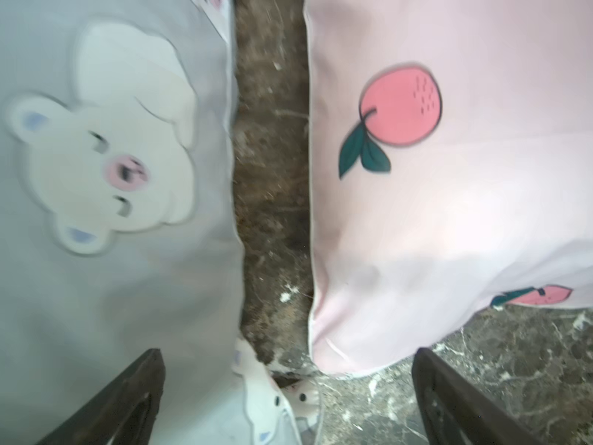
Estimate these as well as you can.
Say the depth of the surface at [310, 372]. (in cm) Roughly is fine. 24 cm
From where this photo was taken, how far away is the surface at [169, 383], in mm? 133 mm
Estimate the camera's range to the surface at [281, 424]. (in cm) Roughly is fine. 18 cm
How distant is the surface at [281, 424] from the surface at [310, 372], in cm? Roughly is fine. 7 cm
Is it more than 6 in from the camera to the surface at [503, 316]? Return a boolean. true
